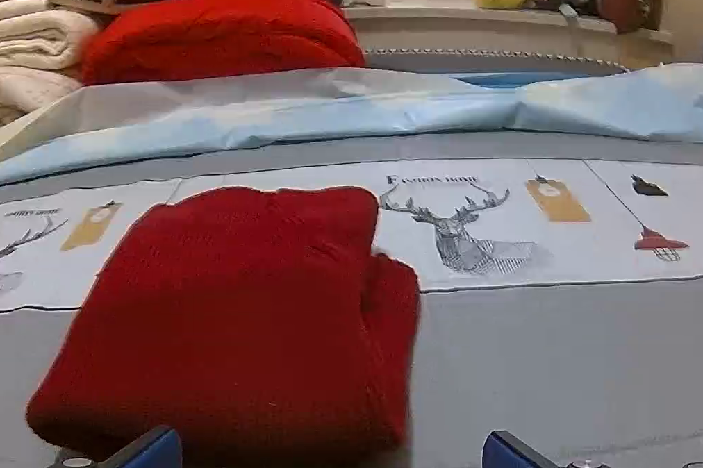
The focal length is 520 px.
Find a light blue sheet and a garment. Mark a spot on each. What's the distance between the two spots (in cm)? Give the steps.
Light blue sheet: at (667, 101), depth ≈ 83.4 cm
Garment: at (246, 320), depth ≈ 34.8 cm
Gap across the image ≈ 85.5 cm
Depth gap = 83.4 − 34.8 = 48.6 cm
Distance = √(gap across the image² + depth gap²) = √(85.5² + 48.6²) = 98.3 cm
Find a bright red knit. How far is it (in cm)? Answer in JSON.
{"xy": [281, 26], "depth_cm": 88.2}
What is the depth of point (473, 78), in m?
1.049
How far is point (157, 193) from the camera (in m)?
0.727
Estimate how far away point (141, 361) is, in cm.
33.3
